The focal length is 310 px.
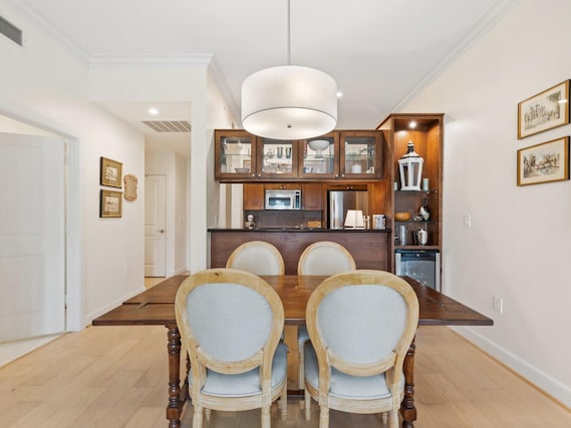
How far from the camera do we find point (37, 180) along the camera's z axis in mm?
2956

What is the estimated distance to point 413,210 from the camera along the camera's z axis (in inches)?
137

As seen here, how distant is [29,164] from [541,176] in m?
4.21

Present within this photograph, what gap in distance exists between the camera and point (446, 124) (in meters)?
3.23

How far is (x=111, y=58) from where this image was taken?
3160mm

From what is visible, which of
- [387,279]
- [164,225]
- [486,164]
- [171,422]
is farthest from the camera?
[164,225]

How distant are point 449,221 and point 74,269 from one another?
3.83 meters

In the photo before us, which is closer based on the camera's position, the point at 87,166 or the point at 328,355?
the point at 328,355

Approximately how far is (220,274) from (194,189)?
6.87ft

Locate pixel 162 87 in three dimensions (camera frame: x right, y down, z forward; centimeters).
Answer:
(-127, -131, 320)

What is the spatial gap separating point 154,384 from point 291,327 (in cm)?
110

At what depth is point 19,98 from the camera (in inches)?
96.1

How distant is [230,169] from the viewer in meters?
3.49

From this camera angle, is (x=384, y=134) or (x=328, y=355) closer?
(x=328, y=355)

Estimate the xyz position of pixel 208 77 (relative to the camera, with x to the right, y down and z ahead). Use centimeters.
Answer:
(-81, -143, 324)

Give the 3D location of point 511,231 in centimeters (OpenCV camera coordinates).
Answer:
(173, 13, 234)

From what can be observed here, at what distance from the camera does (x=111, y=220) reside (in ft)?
12.1

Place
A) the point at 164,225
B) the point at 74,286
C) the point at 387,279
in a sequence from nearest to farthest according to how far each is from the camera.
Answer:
1. the point at 387,279
2. the point at 74,286
3. the point at 164,225

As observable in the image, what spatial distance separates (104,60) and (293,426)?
3648 millimetres

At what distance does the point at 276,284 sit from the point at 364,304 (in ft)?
2.94

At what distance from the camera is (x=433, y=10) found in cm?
243

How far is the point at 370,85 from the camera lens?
12.6 ft
